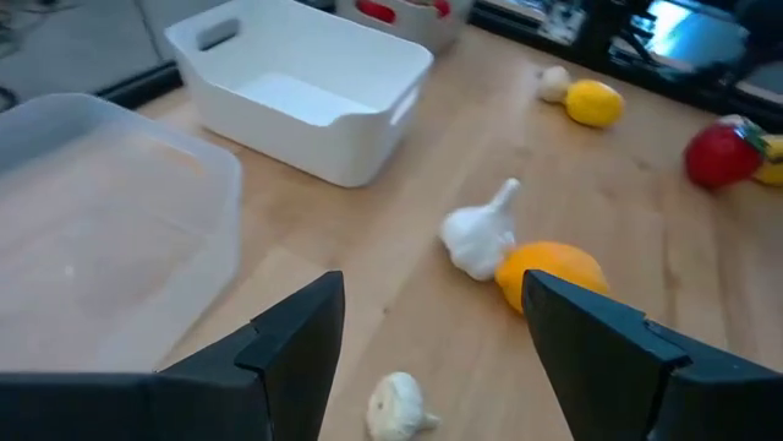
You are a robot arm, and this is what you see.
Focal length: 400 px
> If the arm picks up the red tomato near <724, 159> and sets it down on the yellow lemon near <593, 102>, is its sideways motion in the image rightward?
no
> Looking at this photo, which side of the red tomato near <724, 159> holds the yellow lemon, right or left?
left
